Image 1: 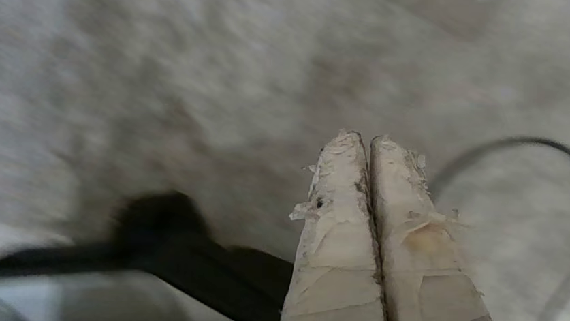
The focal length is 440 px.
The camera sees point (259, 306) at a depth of 15.1 in.
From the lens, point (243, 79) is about 22.0 in away.
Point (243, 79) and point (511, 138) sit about 13.1 in from each other.
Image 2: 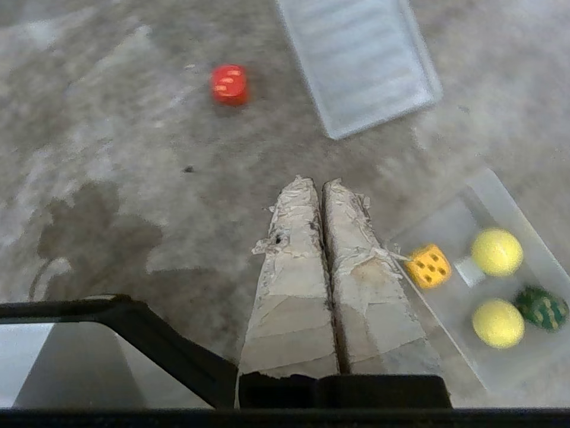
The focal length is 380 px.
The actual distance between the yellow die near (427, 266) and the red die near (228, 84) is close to 15.3 in.
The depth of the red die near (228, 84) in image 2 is 21.9 in.
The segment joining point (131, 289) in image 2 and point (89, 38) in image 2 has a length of 16.7 in.
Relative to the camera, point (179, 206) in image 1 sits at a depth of 22.9 in.
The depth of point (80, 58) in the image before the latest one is 24.0 in.
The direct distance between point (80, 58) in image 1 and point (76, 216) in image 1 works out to 9.1 in.
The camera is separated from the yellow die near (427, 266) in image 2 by 21.1 in.
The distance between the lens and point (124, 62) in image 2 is 24.6 in.
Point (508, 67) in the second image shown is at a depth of 22.8 in.
